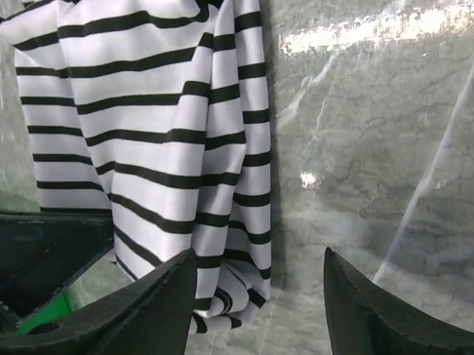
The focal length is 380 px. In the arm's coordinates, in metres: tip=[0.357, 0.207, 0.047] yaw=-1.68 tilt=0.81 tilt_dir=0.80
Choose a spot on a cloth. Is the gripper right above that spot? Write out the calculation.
Cloth: pixel (141, 72)
Going straight down, the gripper lands at: (307, 230)
Gap right in the picture ≈ -0.079 m
Gap up in the picture ≈ 0.065 m
Picture right, in the arm's axes = (cos(yaw), sin(yaw)) = (cos(-1.68), sin(-1.68)) = (-0.109, -0.994)
Picture up, in the arm's axes = (-sin(yaw), cos(yaw)) = (0.994, -0.109)
Move = gap right * picture right + gap up * picture up = -0.079 * (-0.109, -0.994) + 0.065 * (0.994, -0.109) = (0.073, 0.071) m
Goal = tip + move = (0.357, 0.207) + (0.073, 0.071) = (0.430, 0.278) m
Distance to move = sqrt(0.073^2 + 0.071^2) = 0.102 m
Lined up (within 0.02 m)? 0.102 >= 0.02, so no
